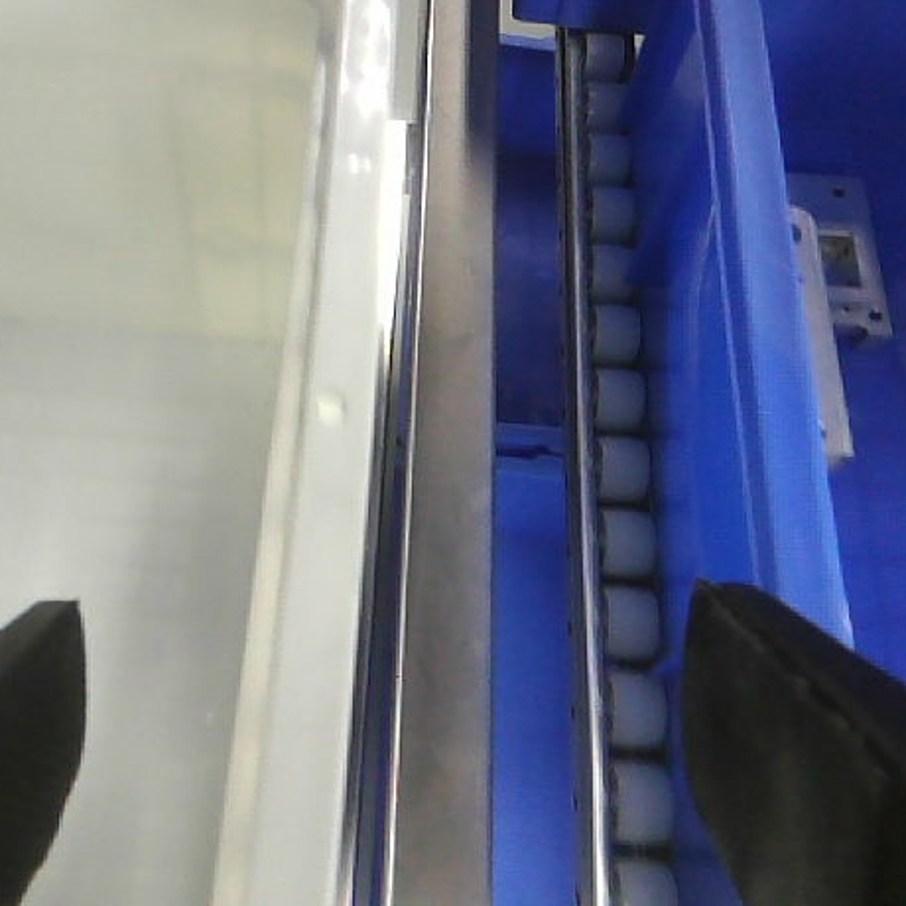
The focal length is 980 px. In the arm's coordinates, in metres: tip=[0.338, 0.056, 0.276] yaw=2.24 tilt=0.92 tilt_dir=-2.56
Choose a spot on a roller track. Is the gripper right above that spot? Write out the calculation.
Roller track: pixel (617, 625)
Spot straight below the gripper: (346, 750)
Gap right in the image ≈ 0.134 m
Gap up in the image ≈ 0.098 m
Image right, in the arm's axes = (cos(yaw), sin(yaw)) = (cos(2.24), sin(2.24)) = (-0.620, 0.784)
Image up, in the arm's axes = (-sin(yaw), cos(yaw)) = (-0.784, -0.620)
Move = gap right × image right + gap up × image up = 0.134 × (-0.620, 0.784) + 0.098 × (-0.784, -0.620) = (-0.160, 0.044) m
Target = tip + move = (0.338, 0.056) + (-0.160, 0.044) = (0.178, 0.100) m
Length of the move = √((-0.160)² + 0.044²) = 0.166 m
Lined up (within 0.02 m)? 0.166 ≥ 0.02, so no
